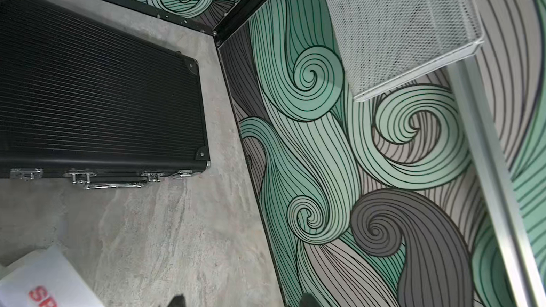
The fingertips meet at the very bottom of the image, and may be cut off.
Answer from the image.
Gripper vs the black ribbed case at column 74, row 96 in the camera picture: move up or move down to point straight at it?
up
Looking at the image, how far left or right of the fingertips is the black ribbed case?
0.210 m left
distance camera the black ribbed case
0.292 m
